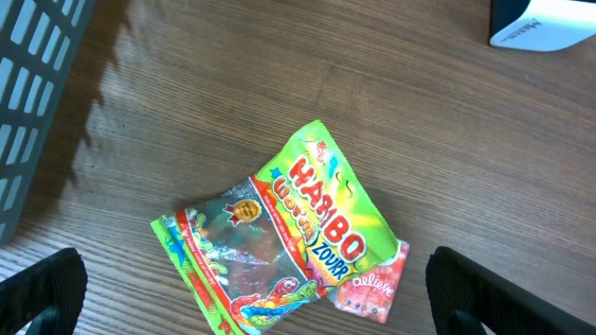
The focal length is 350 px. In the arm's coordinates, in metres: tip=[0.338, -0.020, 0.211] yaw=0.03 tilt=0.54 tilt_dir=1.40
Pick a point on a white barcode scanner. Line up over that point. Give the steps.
White barcode scanner: pixel (543, 21)
Where the gripper would land: (228, 201)
Error right in the picture: about 0.280 m
Error up in the picture: about 0.163 m
Picture right, in the arm's axes = (cos(yaw), sin(yaw)) = (cos(0.03), sin(0.03)) = (1.000, 0.030)
Picture up, in the arm's axes = (-sin(yaw), cos(yaw)) = (-0.030, 1.000)
Move = error right * picture right + error up * picture up = 0.280 * (1.000, 0.030) + 0.163 * (-0.030, 1.000) = (0.275, 0.171) m
Target = tip + move = (0.338, -0.020) + (0.275, 0.171) = (0.613, 0.151) m
Distance to move = sqrt(0.275^2 + 0.171^2) = 0.324 m
Lined up before moving (within 0.02 m)? 0.324 >= 0.02, so no
